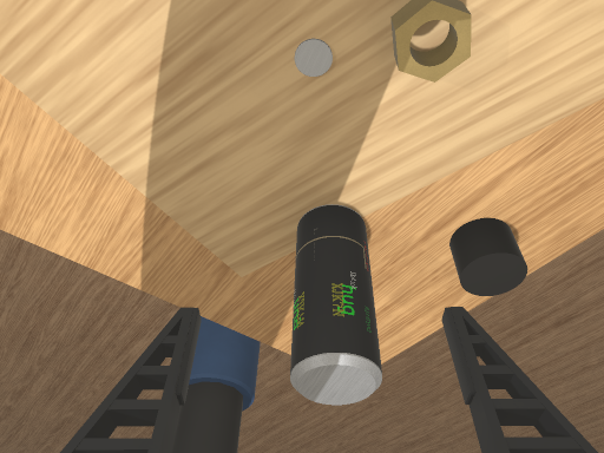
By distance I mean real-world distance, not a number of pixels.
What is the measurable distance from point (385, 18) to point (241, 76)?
9.0cm

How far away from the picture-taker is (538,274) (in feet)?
4.506

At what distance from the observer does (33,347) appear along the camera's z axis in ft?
5.567

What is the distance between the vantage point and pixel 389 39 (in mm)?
270

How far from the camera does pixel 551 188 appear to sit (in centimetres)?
33.9

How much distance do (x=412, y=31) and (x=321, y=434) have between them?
2136 mm

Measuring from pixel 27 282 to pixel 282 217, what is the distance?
1.380 metres

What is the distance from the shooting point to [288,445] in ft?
7.219

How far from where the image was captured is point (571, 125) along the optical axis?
30.5cm

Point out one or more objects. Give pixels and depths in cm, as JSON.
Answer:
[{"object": "can", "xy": [334, 309], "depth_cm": 27.7}, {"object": "nut", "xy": [440, 54], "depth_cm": 26.4}, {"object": "cylinder", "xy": [487, 257], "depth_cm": 33.6}, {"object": "coin", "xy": [313, 57], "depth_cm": 27.6}]

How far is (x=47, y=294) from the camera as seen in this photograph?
1491 mm

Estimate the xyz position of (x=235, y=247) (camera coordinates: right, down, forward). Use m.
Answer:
(-0.054, 0.017, 0.386)

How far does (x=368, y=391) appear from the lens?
0.273 meters

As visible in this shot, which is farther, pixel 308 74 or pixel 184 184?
pixel 184 184

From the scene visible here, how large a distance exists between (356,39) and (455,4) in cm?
5.5

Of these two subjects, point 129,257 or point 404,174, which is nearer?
point 404,174

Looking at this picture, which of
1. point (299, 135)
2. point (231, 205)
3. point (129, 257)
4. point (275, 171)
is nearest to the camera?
point (299, 135)

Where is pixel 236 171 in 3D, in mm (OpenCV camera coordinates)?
(-46, -39, 335)
